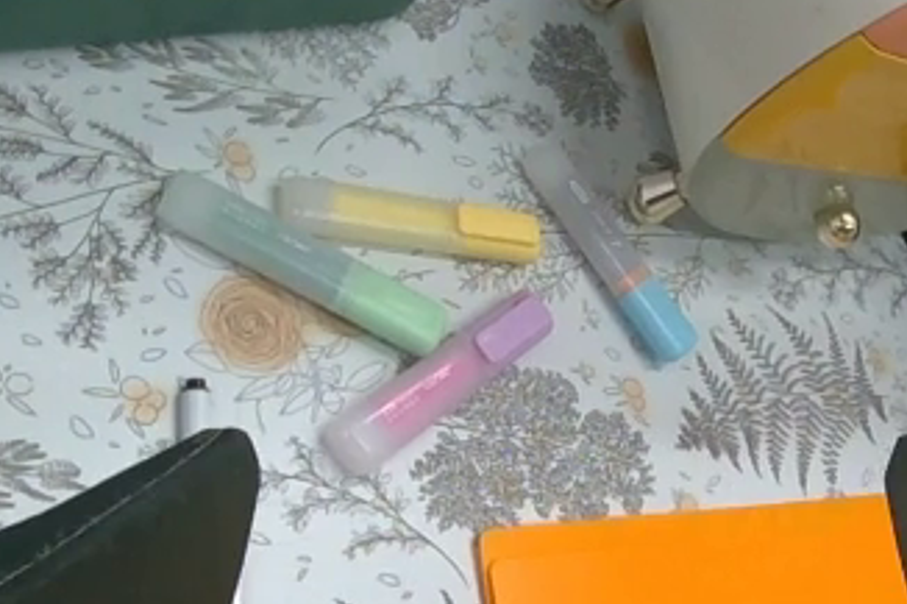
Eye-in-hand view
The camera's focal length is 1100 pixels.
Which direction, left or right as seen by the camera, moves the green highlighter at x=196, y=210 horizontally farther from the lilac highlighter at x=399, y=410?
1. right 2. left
2.
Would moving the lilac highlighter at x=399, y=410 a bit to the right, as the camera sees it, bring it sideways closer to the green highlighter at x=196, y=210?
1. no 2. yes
1.
